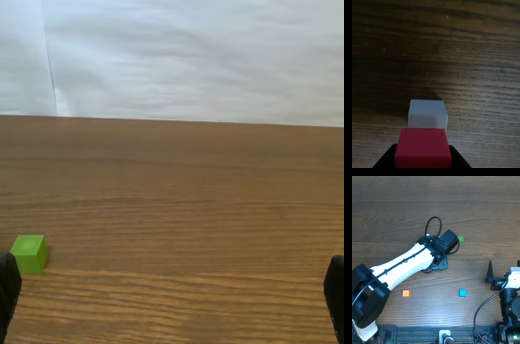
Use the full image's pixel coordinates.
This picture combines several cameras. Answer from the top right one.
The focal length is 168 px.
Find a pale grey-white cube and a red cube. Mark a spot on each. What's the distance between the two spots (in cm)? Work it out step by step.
Pale grey-white cube: at (427, 113), depth: about 11.0 cm
Red cube: at (422, 147), depth: about 8.4 cm
Offset across the image: about 1.4 cm
Depth offset = 11.0 - 8.4 = 2.6 cm
Straight-line distance = sqrt(offset across the image^2 + depth offset^2) = sqrt(1.4^2 + 2.6^2) = 3.0 cm
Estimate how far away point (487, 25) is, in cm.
11.7
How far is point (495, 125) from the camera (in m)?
0.139
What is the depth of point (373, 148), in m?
0.145
